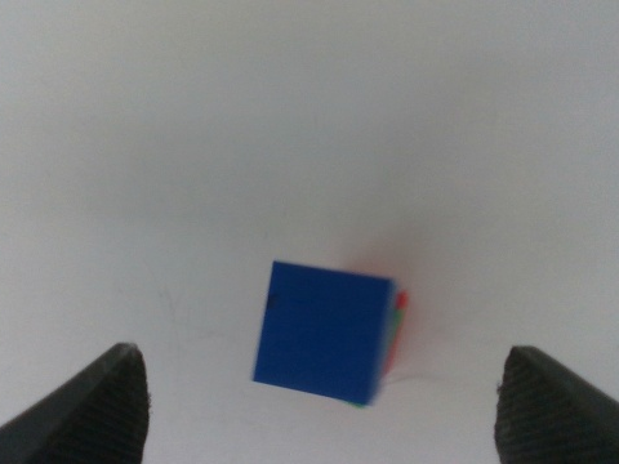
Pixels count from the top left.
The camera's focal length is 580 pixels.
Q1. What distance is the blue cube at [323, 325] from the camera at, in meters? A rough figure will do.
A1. 0.24 m

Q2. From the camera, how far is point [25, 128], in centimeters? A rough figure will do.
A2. 45 cm

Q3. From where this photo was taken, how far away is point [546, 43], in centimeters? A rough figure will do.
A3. 39 cm

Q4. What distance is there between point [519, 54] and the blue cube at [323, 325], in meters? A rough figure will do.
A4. 0.25 m

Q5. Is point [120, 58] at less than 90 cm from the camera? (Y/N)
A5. Y

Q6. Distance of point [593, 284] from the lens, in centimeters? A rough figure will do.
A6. 36 cm

